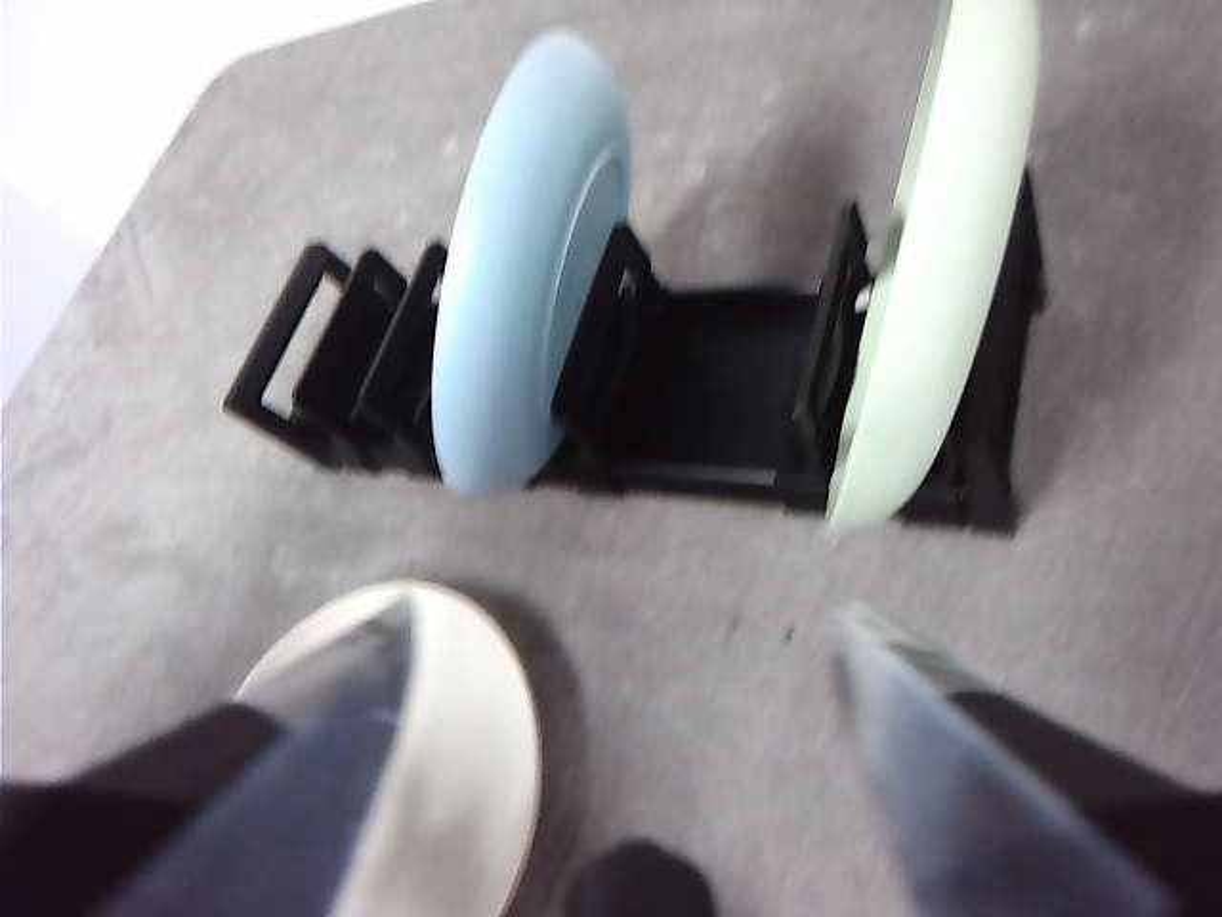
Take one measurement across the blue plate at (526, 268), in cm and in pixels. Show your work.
True size ≈ 18.1 cm
Opposite edges: (460, 491), (591, 46)
Size in pixels = √((591 − 460)² + (491 − 46)²) = 464 px
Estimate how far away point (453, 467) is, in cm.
32.5
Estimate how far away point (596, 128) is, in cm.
32.6
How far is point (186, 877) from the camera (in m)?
0.075
